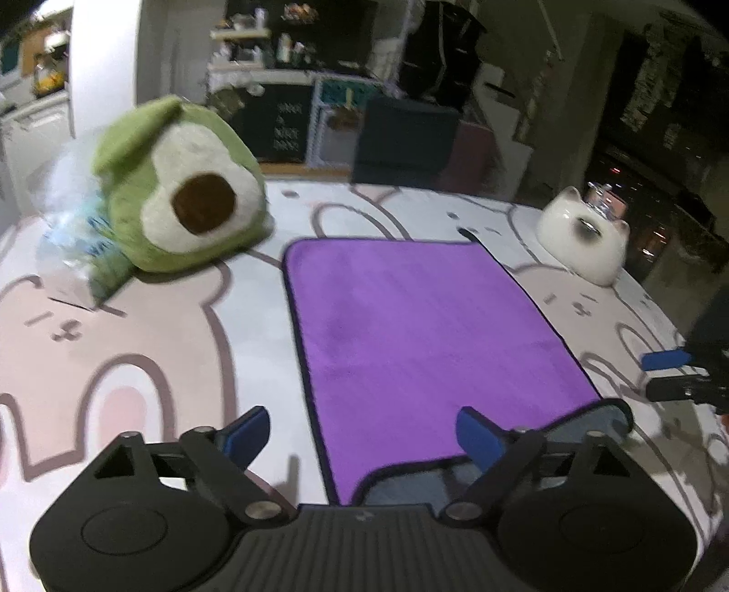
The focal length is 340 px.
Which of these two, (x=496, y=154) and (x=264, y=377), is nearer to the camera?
(x=264, y=377)

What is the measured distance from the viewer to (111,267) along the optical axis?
257 mm

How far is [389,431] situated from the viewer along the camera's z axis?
0.759ft

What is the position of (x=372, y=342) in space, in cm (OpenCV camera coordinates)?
(0.8, 0.9, 28.9)

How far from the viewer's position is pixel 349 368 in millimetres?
265

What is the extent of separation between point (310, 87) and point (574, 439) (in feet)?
6.594

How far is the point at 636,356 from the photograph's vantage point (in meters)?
0.367

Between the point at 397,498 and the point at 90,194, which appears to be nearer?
the point at 397,498

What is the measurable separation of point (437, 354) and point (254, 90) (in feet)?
6.311

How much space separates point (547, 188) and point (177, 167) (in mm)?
3254

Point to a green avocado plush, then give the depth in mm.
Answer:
(178, 201), 266 mm

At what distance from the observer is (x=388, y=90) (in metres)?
1.607

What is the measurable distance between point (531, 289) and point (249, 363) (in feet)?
1.190

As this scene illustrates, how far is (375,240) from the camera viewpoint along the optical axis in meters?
0.411

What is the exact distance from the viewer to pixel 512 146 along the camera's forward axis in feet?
6.543

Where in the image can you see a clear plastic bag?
(69, 232)

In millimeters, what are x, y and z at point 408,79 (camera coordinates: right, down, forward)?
(251, -1420, 1506)

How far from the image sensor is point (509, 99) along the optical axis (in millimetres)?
1715

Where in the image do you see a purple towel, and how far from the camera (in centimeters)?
(419, 328), 31.2 centimeters

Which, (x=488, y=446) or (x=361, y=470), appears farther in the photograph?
(x=361, y=470)
